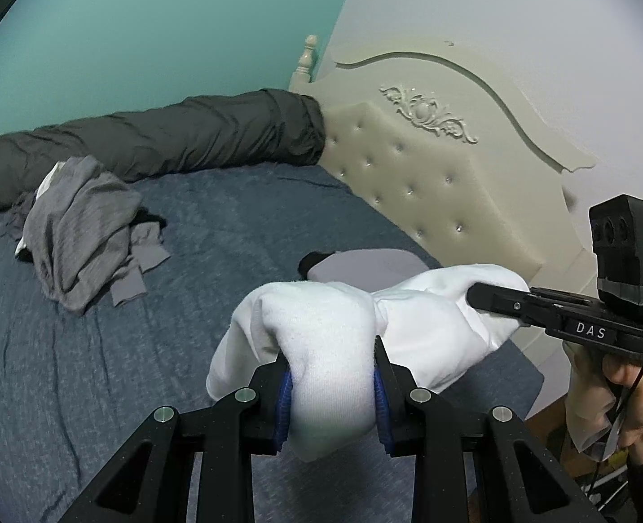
1. Is the separation between the bed seen at (x=106, y=366) and the camera under 10 centimetres? Yes or no?
No.
2. Distance between the spot at (x=95, y=256) and the bed seen at (x=106, y=366) please
I need it in cm. Roughly is fine. Digits only.
22
3. The spot at (x=416, y=401) and the spot at (x=324, y=42): which of them is farther from the lens?
spot at (x=324, y=42)
4. Can you see whether the spot at (x=503, y=212) or the spot at (x=95, y=256) is farther from the camera?
spot at (x=503, y=212)
5. Is the spot at (x=551, y=276) nearer than 30 centimetres to the camera or not? Yes or no?
No.
